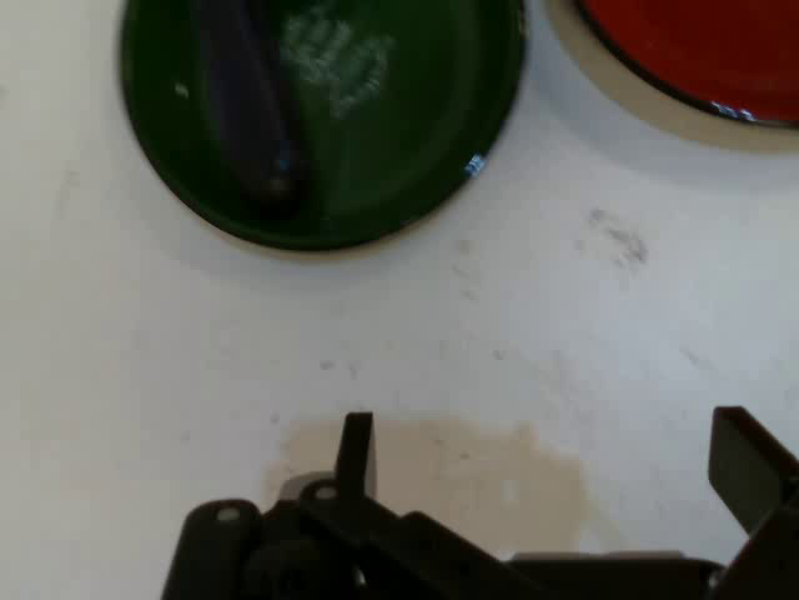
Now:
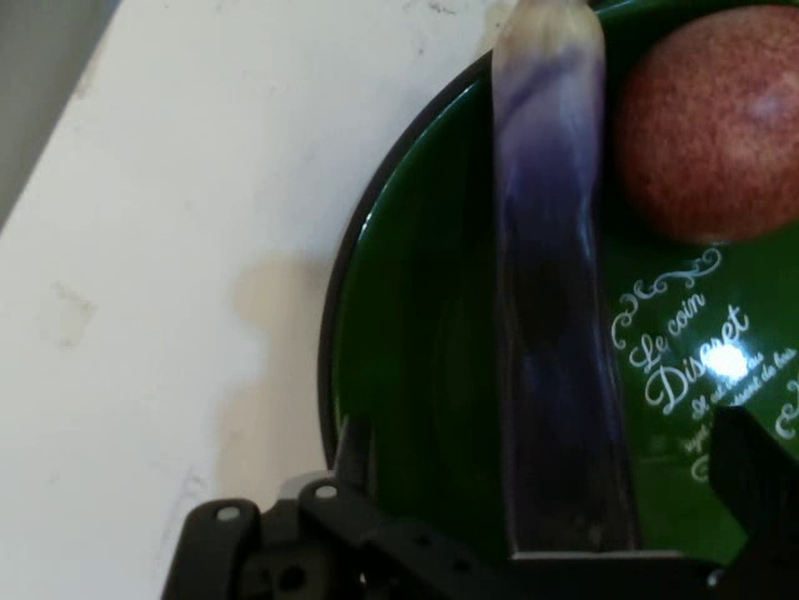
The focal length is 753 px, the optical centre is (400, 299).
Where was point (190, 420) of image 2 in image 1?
[60, 142]
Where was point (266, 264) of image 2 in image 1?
[95, 46]
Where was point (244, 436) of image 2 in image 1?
[91, 145]
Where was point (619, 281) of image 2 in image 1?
[285, 18]
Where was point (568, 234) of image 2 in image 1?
out of view
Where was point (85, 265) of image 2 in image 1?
out of view
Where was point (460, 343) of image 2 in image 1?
[204, 67]
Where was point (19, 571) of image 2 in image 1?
out of view
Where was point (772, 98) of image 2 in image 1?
out of view
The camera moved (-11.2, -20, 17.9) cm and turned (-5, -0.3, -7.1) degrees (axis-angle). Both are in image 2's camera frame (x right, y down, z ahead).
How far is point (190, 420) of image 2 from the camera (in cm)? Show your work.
Match in image 1: (60, 142)
Lens distortion: small
Corrected for the turn = (60, 142) rotated by (5, 0.3, 7.1) degrees = (83, 31)
Disparity in y = 31 − 420 = -389 px
Pixels from centre = 31 − 299 = -268 px
Depth = (focal length × move down − pixels from centre × move ahead) ÷ disparity = (753 × (-20) − (-268) × 17.9) ÷ (-389) = (-15060 − (-4797.2)) ÷ (-389) = -10262.8 ÷ (-389) = 26.4 cm
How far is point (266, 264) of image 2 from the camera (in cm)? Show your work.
Match in image 1: (95, 46)
Lens distortion: small
Corrected for the turn = (95, 46) rotated by (5, 0.3, 7.1) degrees = (127, -66)
Disparity in y = -66 − 264 = -330 px
Pixels from centre = -66 − 299 = -365 px
Depth = (focal length × move down − pixels from centre × move ahead) ÷ disparity = (753 × (-20) − (-365) × 17.9) ÷ (-330) = (-15060 − (-6533.5)) ÷ (-330) = -8526.5 ÷ (-330) = 25.8 cm
